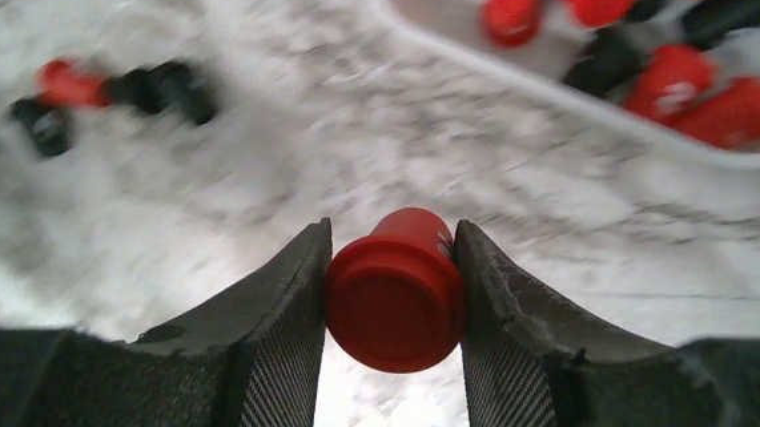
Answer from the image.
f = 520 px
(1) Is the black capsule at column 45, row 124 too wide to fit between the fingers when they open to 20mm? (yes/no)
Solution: yes
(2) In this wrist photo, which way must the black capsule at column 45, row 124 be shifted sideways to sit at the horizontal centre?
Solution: right
